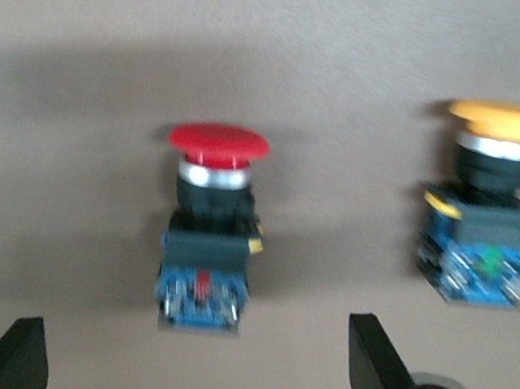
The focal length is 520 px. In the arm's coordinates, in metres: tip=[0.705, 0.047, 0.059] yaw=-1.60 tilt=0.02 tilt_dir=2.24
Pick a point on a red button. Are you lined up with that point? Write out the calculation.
Red button: at (220, 147)
Where the gripper would land: (203, 279)
Offset right in the image ≈ 0.008 m
Offset up in the image ≈ 0.051 m
Image right, in the arm's axes = (cos(yaw), sin(yaw)) = (cos(-1.60), sin(-1.60)) = (-0.029, -1.000)
Image up, in the arm's axes = (-sin(yaw), cos(yaw)) = (1.000, -0.029)
Move = offset right × image right + offset up × image up = 0.008 × (-0.029, -1.000) + 0.051 × (1.000, -0.029) = (0.051, -0.009) m
Target = tip + move = (0.705, 0.047) + (0.051, -0.009) = (0.756, 0.038) m
Length of the move = √(0.051² + (-0.009)²) = 0.052 m
Lined up (within 0.02 m)? 0.052 ≥ 0.02, so no
